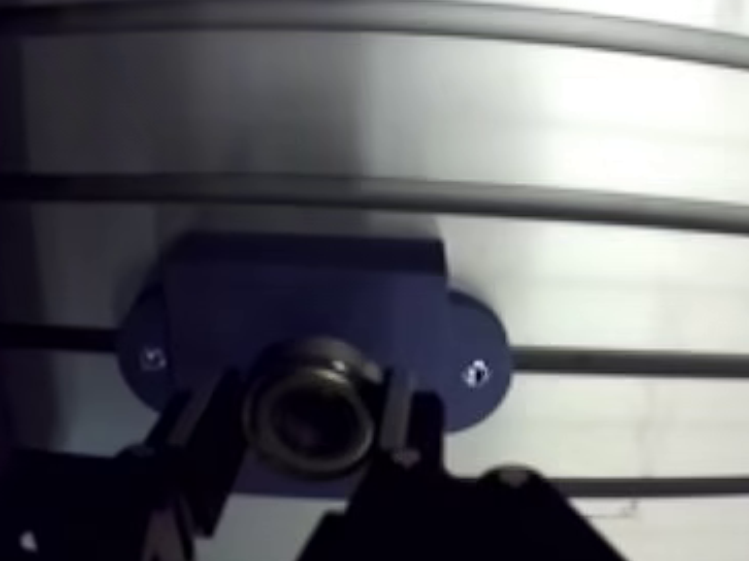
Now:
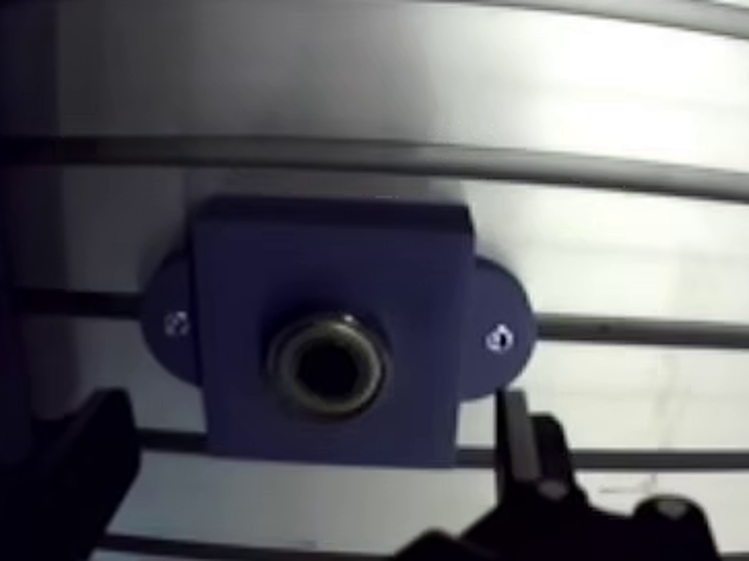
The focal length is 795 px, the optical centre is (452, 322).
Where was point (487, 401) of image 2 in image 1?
[467, 434]
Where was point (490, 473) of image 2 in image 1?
hidden
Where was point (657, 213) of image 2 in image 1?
[635, 244]
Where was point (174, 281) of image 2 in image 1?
[149, 318]
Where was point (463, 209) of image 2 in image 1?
[436, 244]
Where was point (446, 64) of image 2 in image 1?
[418, 98]
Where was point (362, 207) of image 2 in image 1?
[334, 244]
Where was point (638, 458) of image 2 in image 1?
[619, 486]
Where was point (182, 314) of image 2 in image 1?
[157, 350]
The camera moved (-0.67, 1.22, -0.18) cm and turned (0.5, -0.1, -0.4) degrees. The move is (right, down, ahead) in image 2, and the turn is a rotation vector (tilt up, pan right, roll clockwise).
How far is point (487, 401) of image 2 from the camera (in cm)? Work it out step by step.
In image 1: (467, 434)
Lens distortion: small
Corrected for the turn = (467, 434) rotated by (-0.5, 0.1, 0.4) degrees = (468, 441)
Parallax in y = 441 - 401 = 40 px
Pixels from centre = 441 - 322 = 119 px
Depth = (focal length * move down - pixels from centre * move ahead) / parallax = (795 * 1.22 - 119 * (-0.18)) / 40 = (969.9 - (-21.42)) / 40 = 991.32 / 40 = 24.8 cm
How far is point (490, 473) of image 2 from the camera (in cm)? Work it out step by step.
In image 1: hidden, so can't triangulate
Depth by eye ≈ 26.6 cm
